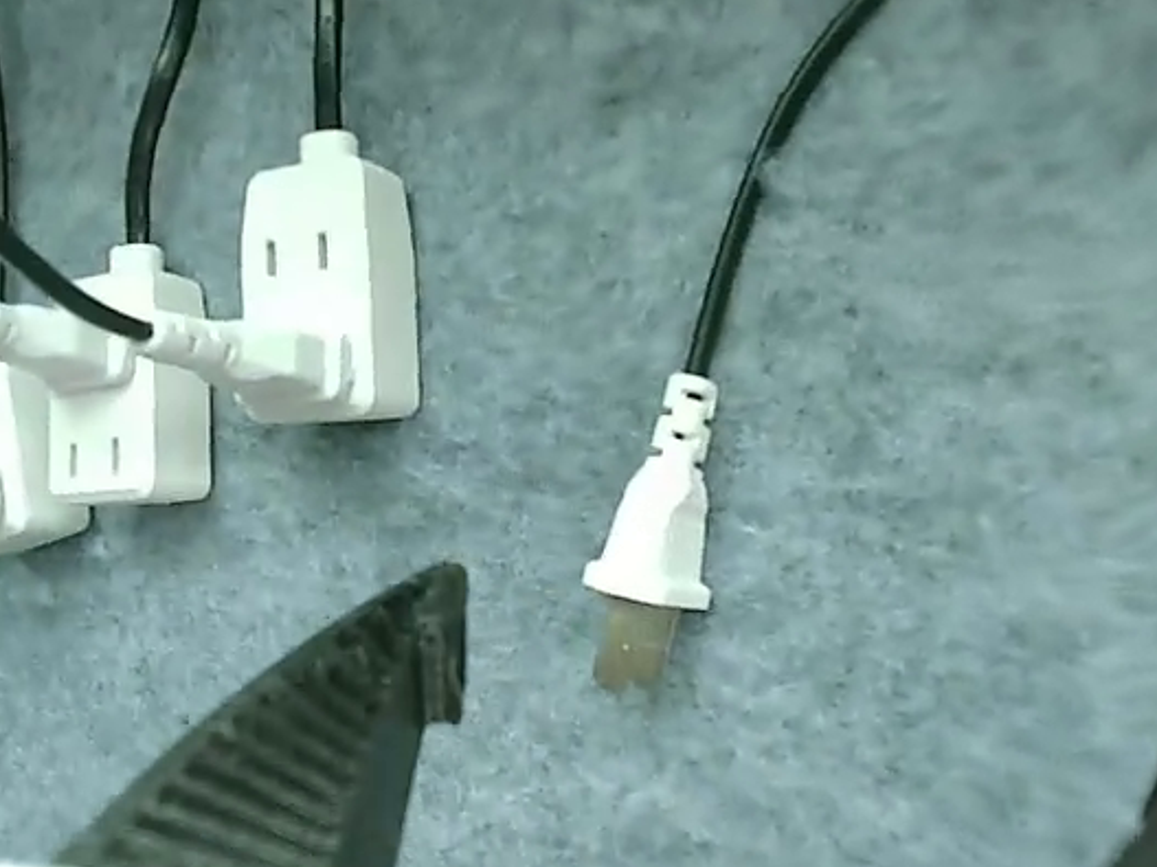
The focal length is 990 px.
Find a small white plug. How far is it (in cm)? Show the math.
Pixel: (326, 227)
Opposite edges: (314, 133), (326, 422)
Size in pixels = sqrt((326 - 314)^2 + (422 - 133)^2) = 289 px
Physical size: about 5.6 cm
Depth = focal length * physical size / size in pixels = 990 * 5.6 / 289 = 19.2 cm
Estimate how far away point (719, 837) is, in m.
0.169
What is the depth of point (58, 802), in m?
0.238
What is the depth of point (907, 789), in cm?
15.7
